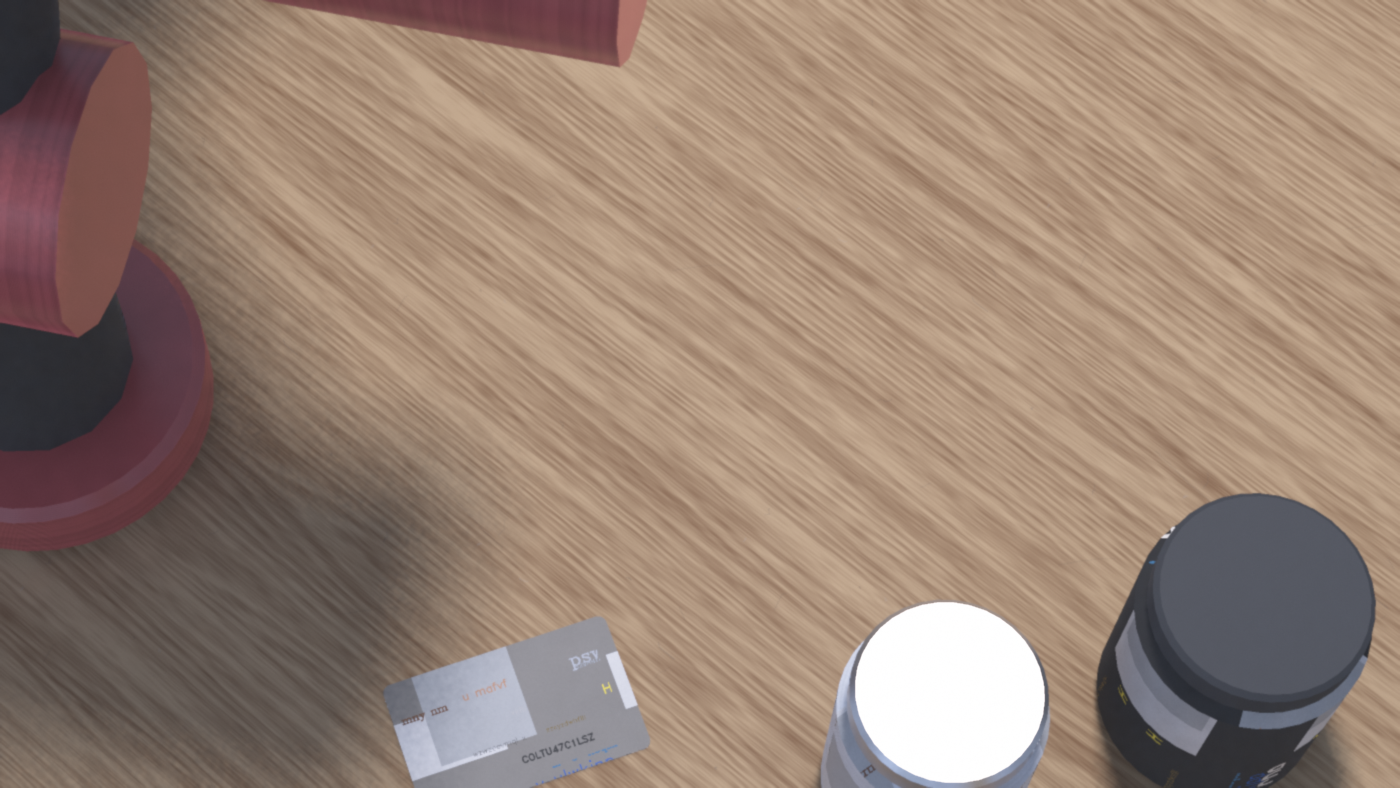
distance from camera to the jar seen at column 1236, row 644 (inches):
37.2
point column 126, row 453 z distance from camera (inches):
40.9
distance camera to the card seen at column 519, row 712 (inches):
40.9
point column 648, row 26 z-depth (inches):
45.9
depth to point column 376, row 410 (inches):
42.9
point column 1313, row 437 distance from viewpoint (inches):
43.2
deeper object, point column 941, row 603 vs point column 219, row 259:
point column 219, row 259
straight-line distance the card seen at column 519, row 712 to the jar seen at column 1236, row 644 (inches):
10.3
